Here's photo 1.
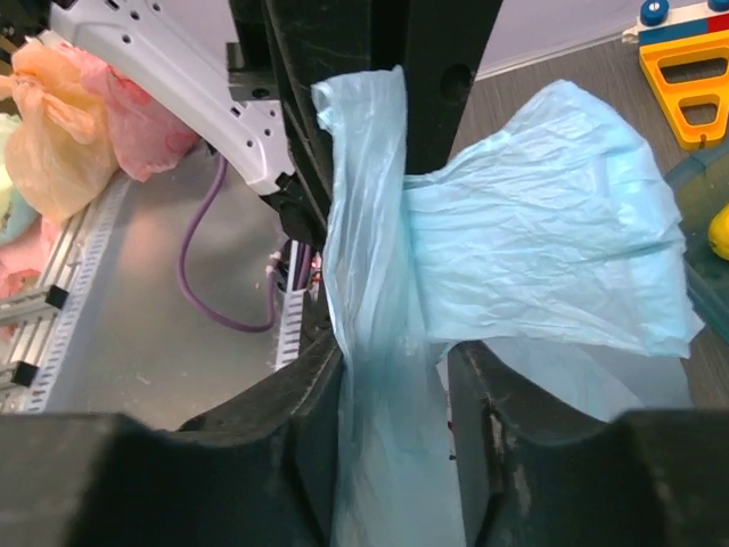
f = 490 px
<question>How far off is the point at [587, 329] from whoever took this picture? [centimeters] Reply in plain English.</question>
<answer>It's roughly 8.6 centimeters from the lens.</answer>
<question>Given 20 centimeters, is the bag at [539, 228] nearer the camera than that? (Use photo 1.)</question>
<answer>yep</answer>
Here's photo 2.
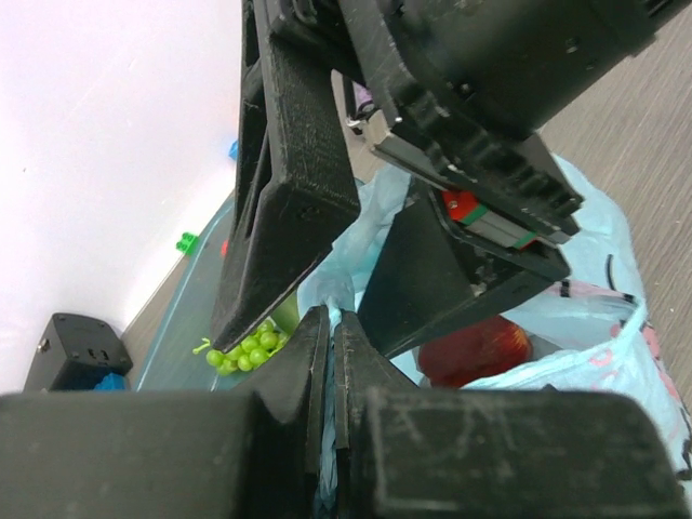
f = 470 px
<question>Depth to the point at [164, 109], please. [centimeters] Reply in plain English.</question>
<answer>It's 66.3 centimeters away.</answer>
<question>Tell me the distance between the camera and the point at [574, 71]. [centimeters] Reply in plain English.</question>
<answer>It's about 11.3 centimeters away.</answer>
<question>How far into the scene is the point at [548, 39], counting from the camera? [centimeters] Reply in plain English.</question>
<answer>Its depth is about 10.6 centimeters.</answer>
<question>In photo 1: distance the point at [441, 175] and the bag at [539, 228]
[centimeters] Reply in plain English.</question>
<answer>About 2.8 centimeters.</answer>
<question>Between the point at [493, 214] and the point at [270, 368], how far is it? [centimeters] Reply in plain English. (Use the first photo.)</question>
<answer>Best guess: 46.6 centimeters.</answer>
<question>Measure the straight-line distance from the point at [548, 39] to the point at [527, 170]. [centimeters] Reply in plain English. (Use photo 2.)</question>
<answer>Looks like 3.1 centimeters.</answer>
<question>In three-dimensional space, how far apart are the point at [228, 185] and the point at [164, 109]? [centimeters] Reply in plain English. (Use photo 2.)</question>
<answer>My estimate is 15.3 centimeters.</answer>
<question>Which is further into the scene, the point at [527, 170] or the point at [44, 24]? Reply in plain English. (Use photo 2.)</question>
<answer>The more distant is the point at [44, 24].</answer>
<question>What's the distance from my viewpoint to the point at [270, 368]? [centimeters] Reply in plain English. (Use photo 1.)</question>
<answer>That's 53.4 centimeters.</answer>
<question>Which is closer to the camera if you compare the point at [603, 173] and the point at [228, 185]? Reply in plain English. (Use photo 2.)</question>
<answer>The point at [603, 173] is closest.</answer>
